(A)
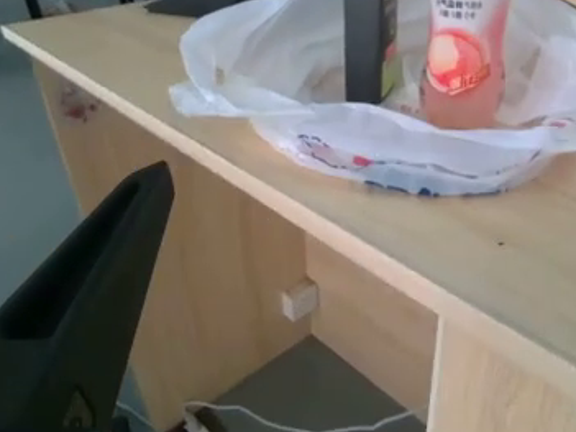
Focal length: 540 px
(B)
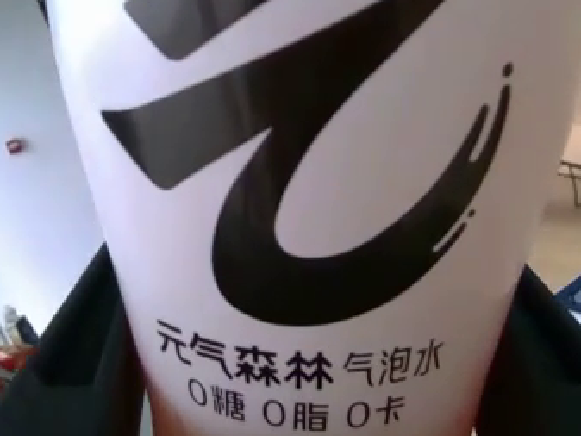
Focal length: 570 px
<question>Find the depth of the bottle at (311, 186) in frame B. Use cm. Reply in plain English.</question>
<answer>The camera is 6.3 cm from the bottle at (311, 186) in frame B.</answer>
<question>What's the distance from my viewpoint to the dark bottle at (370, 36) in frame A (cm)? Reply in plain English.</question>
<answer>Estimated at 46.2 cm.</answer>
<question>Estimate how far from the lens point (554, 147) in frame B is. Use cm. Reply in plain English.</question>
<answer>7.0 cm from the camera.</answer>
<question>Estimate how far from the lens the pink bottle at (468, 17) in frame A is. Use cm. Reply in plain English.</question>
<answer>Roughly 37.4 cm.</answer>
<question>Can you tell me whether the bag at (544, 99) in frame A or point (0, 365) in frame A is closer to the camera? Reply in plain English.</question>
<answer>Point (0, 365) in frame A is the nearer one.</answer>
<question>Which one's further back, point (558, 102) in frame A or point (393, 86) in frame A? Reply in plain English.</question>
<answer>It's point (393, 86) in frame A.</answer>
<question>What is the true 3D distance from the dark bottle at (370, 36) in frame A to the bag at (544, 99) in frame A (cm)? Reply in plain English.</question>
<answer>Close to 15.9 cm.</answer>
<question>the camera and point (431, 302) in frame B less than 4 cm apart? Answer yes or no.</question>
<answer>No</answer>
